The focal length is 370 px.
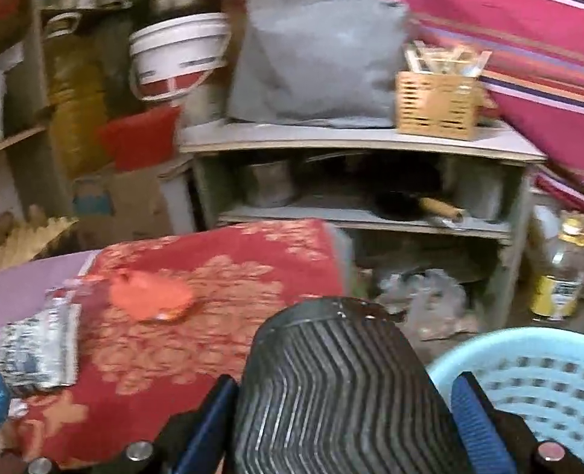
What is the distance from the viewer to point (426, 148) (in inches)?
25.69

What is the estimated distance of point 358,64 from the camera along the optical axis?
70.9 cm

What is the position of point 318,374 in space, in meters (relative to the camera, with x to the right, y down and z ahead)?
(0.007, 0.036, 0.094)

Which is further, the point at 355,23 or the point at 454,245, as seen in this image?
the point at 454,245

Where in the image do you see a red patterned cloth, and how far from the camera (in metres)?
(222, 305), 0.369 metres

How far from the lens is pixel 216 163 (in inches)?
35.09

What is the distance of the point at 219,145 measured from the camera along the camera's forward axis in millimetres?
797

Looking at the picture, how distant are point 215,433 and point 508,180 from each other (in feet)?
2.537

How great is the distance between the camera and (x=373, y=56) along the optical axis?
0.692 m

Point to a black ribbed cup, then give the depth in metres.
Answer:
[336, 426], 0.083 metres

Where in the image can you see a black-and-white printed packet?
(38, 347)

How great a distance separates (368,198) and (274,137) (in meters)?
0.266

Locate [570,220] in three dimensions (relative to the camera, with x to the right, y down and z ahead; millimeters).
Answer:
(750, -67, 806)

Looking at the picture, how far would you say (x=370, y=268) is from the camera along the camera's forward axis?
98.2 centimetres

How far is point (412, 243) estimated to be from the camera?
1033 mm

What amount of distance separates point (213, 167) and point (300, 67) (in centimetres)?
31.2

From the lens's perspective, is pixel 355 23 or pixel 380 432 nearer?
pixel 380 432

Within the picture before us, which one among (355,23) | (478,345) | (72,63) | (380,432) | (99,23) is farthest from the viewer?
(99,23)

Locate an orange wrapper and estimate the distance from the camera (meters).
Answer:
[149,296], 0.376 meters

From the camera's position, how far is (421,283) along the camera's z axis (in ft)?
2.870

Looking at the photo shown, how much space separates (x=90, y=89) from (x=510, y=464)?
1.175 metres
